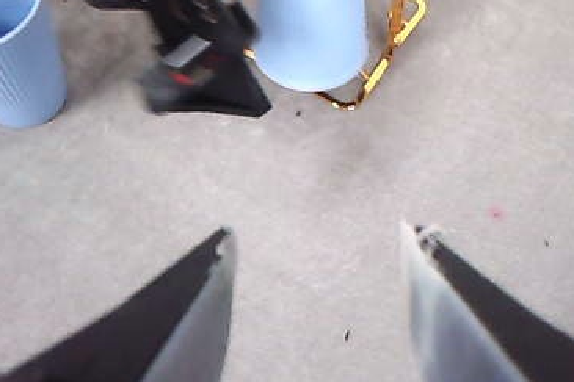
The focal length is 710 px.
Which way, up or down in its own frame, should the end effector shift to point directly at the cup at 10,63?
It's down in the gripper's frame.
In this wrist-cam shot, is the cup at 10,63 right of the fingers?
no
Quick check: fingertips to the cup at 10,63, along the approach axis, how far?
Something like 31.2 centimetres.
